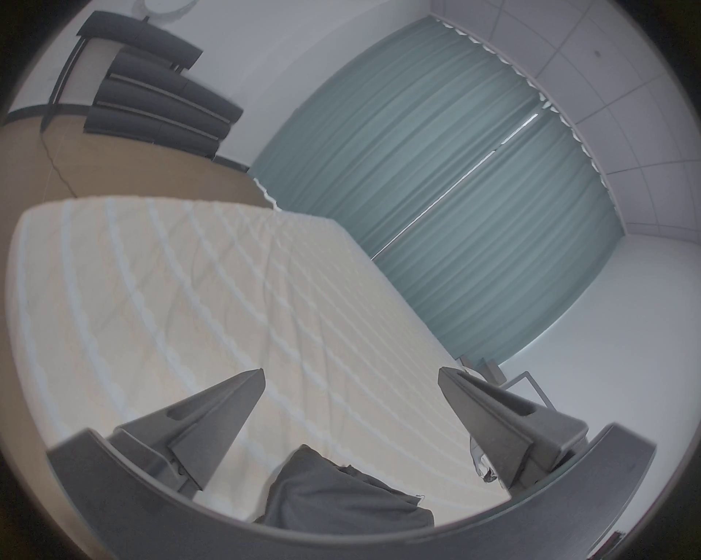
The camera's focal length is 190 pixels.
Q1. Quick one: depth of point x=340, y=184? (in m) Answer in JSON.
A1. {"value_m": 1.578}

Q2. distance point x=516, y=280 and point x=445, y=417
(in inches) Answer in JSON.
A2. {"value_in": 57.7}

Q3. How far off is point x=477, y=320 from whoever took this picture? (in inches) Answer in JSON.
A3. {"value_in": 60.0}

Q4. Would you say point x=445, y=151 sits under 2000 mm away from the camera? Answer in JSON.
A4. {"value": true}

